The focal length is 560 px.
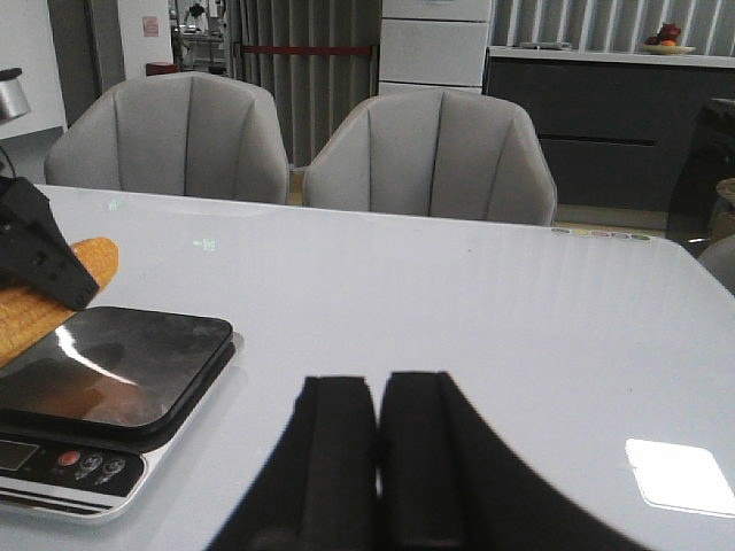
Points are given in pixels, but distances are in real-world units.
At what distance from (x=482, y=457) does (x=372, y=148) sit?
3.556 feet

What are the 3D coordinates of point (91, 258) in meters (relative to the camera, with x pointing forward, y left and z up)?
(0.409, 0.196, 0.002)

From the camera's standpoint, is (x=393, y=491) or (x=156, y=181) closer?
(x=393, y=491)

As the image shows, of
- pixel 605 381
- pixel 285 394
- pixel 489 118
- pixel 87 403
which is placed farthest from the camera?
pixel 489 118

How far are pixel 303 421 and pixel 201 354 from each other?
34.4 centimetres

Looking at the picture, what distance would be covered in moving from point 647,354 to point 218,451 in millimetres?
385

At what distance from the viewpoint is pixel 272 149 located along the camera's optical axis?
1.10 m

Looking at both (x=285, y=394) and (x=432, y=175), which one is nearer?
(x=285, y=394)

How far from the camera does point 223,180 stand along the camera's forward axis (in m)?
1.18

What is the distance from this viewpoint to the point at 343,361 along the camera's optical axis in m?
0.49

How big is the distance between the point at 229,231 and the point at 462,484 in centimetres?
73.7

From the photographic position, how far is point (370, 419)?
0.321 ft

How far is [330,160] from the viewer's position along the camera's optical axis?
109.5 cm

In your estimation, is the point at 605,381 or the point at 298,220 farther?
the point at 298,220

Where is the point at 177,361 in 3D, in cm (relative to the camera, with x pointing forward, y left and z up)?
(40.9, 13.4, -7.1)

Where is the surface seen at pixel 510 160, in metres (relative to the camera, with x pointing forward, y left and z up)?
(1.052, -0.271, 0.189)

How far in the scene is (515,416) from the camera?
429 mm

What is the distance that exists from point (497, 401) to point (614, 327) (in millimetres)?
192

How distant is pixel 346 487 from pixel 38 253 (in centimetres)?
33.0

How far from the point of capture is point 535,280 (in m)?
0.66

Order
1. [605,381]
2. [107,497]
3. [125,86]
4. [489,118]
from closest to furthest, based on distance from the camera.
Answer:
[107,497] → [605,381] → [489,118] → [125,86]

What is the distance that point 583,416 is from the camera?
432 mm

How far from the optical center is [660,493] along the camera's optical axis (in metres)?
0.36
